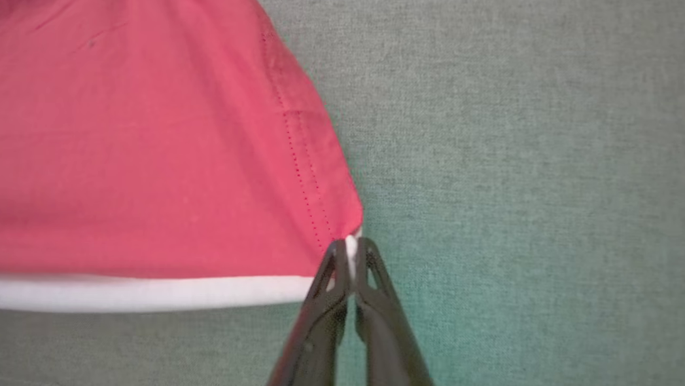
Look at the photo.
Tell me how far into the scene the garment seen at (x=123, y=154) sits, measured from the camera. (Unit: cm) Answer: 17.0 centimeters
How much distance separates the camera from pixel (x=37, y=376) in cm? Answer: 18.2 centimeters
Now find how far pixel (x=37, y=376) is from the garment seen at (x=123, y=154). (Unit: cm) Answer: 14.3 centimeters
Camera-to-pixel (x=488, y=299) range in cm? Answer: 16.5 centimeters
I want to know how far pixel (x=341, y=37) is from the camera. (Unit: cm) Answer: 18.9 centimeters
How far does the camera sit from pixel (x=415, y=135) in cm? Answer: 17.9 centimeters
